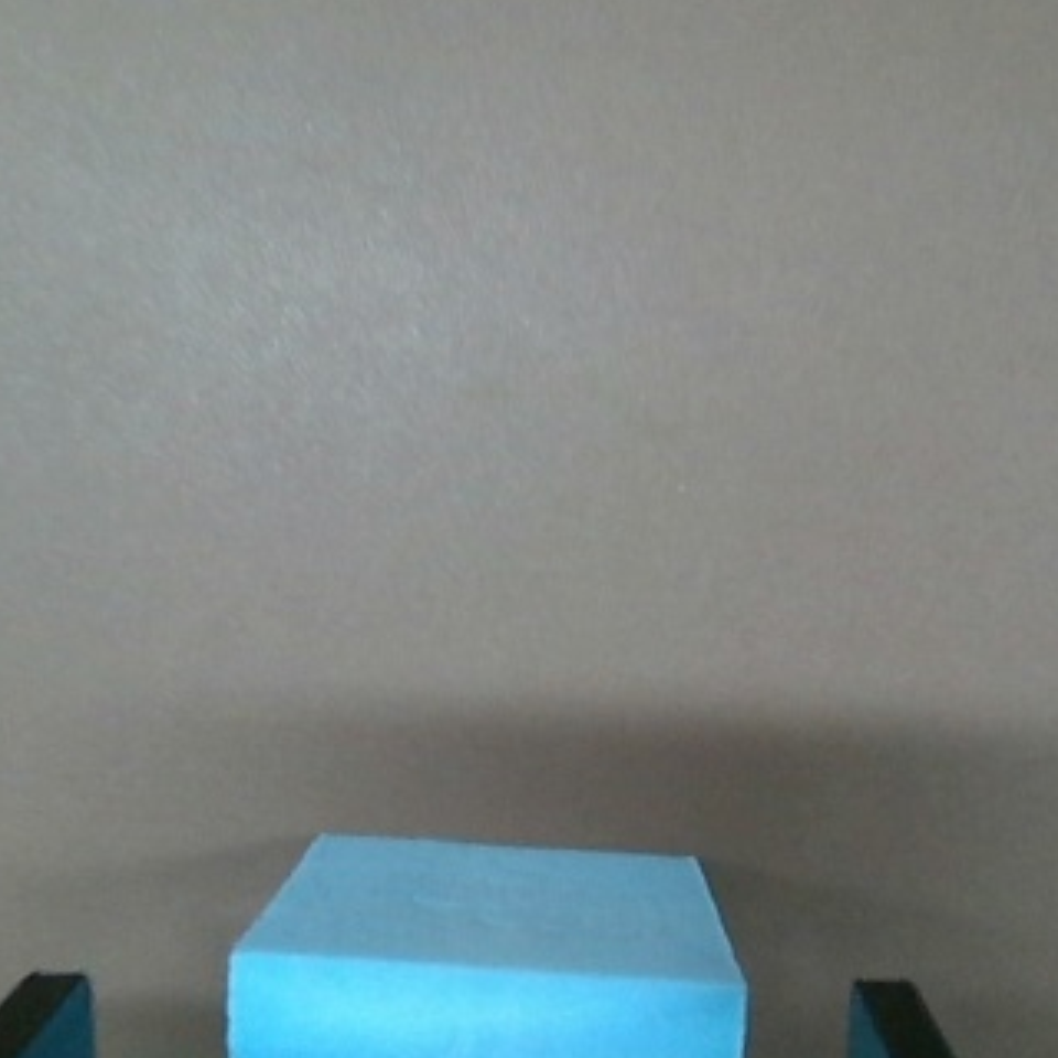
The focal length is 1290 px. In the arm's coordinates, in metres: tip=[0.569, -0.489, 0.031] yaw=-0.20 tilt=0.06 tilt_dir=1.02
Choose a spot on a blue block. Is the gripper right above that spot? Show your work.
Blue block: pixel (484, 1036)
Where the gripper would land: (475, 1004)
Gap right in the image ≈ 0.002 m
Gap up in the image ≈ 0.005 m, after correcting for the viewing angle (in raw pixels, the point is below the landing spot)
Image right, in the arm's axes = (cos(yaw), sin(yaw)) = (cos(-0.20), sin(-0.20)) = (0.980, -0.199)
Image up, in the arm's axes = (-sin(yaw), cos(yaw)) = (0.199, 0.980)
Move = gap right × image right + gap up × image up = 0.002 × (0.980, -0.199) + 0.005 × (0.199, 0.980) = (0.003, 0.005) m
New position = tip + move = (0.569, -0.489) + (0.003, 0.005) = (0.572, -0.484) m
Length of the move = √(0.003² + 0.005²) = 0.006 m
Lined up (within 0.02 m)? 0.006 < 0.02, so yes
